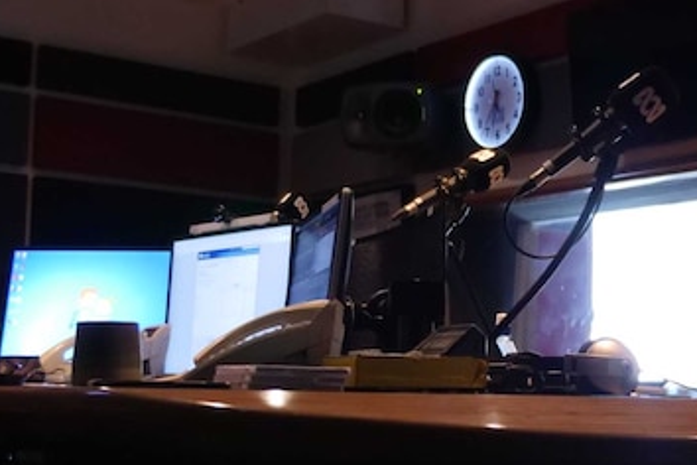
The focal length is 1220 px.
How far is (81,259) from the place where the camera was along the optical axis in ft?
9.98

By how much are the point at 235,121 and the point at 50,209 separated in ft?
3.04

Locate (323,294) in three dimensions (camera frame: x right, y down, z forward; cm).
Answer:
(-4, 11, 213)

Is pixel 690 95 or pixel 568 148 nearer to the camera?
pixel 568 148

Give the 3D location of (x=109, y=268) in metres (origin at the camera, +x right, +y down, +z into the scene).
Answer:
(-0.59, 0.09, 3.01)

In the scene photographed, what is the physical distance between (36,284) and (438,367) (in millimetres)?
1950

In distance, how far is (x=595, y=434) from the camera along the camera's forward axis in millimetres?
599

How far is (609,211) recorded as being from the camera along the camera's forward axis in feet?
13.6

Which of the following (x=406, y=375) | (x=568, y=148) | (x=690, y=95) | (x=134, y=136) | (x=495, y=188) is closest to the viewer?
(x=406, y=375)

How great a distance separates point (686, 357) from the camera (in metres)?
3.89

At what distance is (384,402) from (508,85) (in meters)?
3.29

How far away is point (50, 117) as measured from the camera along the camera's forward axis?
4.75 meters

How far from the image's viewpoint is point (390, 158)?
15.0ft

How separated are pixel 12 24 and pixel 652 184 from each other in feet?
8.19

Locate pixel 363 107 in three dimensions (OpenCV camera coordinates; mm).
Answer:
(52, -435, 4341)

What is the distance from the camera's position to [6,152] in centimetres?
464

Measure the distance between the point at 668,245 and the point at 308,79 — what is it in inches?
72.9

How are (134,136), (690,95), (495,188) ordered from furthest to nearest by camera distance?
(134,136), (495,188), (690,95)

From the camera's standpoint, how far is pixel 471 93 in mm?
4170

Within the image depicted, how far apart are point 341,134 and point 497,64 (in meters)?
0.86

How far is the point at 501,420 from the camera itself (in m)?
0.66

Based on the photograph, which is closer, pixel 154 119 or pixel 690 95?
pixel 690 95
